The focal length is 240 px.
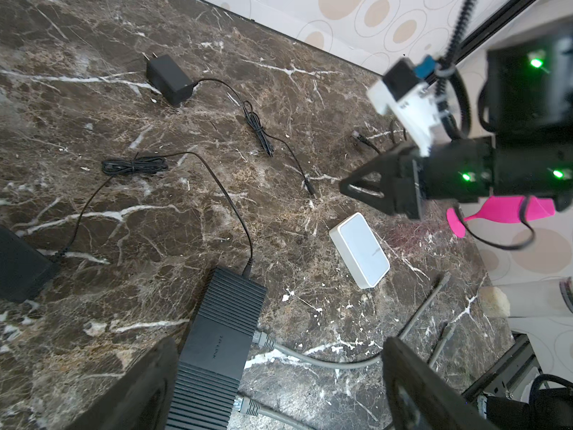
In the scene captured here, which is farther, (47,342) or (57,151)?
(57,151)

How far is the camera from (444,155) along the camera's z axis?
0.246 meters

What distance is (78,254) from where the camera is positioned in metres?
0.223

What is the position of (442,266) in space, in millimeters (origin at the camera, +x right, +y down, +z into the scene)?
(340, 104, 536)

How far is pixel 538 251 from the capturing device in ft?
1.986

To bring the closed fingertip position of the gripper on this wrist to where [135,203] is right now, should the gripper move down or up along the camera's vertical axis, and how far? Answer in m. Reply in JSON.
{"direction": "up", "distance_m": 0.063}

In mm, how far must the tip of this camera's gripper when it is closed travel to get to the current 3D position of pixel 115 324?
207

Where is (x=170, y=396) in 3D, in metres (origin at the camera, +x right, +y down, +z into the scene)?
(-0.043, 0.063, 0.088)

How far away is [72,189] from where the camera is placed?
23.7 centimetres

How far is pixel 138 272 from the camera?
24.3 cm

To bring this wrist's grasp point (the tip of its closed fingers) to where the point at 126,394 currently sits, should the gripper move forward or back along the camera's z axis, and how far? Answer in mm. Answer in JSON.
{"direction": "back", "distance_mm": 29}

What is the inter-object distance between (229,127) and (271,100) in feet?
0.371

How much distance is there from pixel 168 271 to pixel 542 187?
1.167 ft

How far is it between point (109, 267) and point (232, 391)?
0.165 meters

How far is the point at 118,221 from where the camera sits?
248 mm

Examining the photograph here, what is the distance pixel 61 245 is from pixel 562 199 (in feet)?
1.459

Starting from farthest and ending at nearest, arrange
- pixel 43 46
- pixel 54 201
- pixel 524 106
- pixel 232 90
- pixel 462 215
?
1. pixel 462 215
2. pixel 232 90
3. pixel 43 46
4. pixel 54 201
5. pixel 524 106

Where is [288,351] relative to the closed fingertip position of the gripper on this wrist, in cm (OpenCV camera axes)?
(0.6, 10.1, 19.3)

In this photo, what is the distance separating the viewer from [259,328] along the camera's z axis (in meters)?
0.288

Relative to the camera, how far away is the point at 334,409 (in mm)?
304

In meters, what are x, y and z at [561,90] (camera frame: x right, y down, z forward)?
(0.194, -0.082, 0.175)

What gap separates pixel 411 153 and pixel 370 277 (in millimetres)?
199

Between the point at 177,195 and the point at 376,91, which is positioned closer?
the point at 376,91

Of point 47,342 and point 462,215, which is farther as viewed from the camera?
point 462,215

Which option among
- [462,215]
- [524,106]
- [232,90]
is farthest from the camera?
[462,215]

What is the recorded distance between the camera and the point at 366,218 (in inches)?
17.99

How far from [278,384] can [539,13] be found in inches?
37.19
